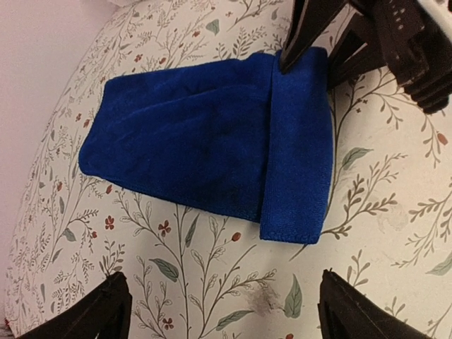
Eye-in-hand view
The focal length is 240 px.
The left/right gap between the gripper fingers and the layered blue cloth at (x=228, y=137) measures 0.3 centimeters to the right.
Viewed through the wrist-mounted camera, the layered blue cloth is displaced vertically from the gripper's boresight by 2.5 centimeters up.
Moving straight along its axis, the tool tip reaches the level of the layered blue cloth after 12.3 centimeters.
